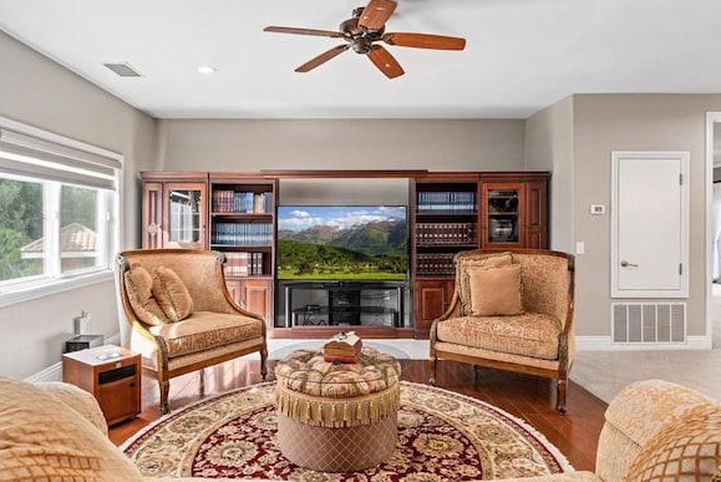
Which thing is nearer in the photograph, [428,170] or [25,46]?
[25,46]

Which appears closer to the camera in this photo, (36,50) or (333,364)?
(333,364)

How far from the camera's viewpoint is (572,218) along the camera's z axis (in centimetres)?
432

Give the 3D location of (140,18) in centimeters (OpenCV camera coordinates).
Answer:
(-144, -146, 270)

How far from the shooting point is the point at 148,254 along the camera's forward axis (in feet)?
11.5

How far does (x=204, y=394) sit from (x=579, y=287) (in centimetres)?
374

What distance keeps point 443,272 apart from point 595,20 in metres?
2.90

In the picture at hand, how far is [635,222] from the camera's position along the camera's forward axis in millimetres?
4311

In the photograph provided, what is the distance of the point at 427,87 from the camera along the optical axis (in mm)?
4091

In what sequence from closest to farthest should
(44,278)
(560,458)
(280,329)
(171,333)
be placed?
(560,458), (171,333), (44,278), (280,329)

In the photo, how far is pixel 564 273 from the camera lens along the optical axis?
3384mm

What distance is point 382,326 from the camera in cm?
486

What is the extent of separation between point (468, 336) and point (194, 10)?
296 cm

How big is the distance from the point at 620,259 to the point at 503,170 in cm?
173

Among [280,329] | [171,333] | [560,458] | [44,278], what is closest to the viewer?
[560,458]

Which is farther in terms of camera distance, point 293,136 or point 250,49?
point 293,136

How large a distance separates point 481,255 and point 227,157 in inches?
136

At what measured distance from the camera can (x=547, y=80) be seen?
388 cm

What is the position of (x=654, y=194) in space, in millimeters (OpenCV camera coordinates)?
(3066, -481, 4313)

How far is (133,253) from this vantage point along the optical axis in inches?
133

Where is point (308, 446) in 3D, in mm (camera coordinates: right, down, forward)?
(-266, 1043, 2108)

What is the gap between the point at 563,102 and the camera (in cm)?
445

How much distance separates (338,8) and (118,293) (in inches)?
99.4
